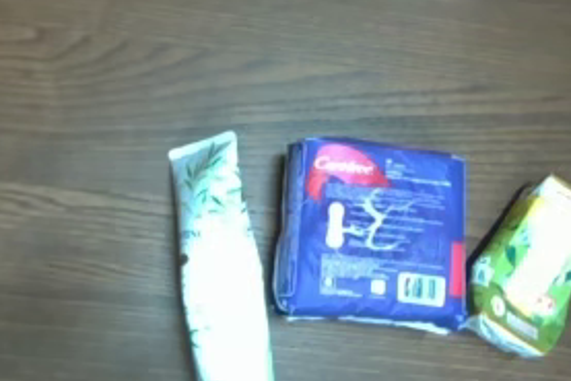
To be horizontally centred in the photo, the tissue pack located at [374, 211] would need to move left.
Which way the tube located at [221, 279] moves to reach the tissue pack located at [374, 211], left or right in the image: right.
Vertical direction in the photo, the tube located at [221, 279] to the tissue pack located at [374, 211]: up.
